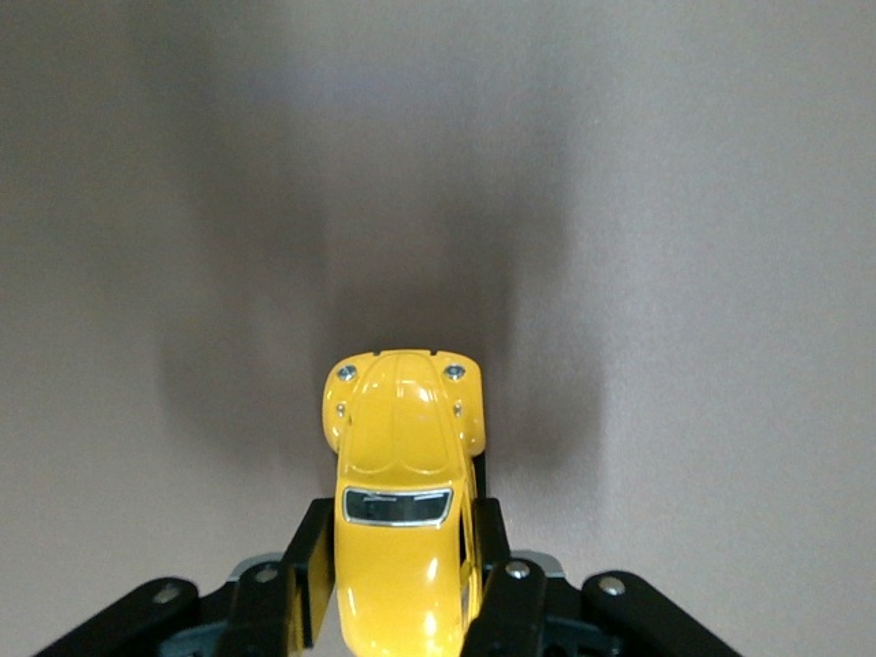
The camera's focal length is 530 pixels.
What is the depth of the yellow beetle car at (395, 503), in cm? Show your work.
True size: about 3.3 cm
Endpoints: (336, 503), (471, 503)
Apparent size = 471 - 336 = 135 px
Depth = focal length * true size / apparent size = 530 * 3.3 / 135 = 13.0 cm
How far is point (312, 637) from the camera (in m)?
0.125
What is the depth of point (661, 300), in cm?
15.5
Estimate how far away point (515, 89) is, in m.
0.147
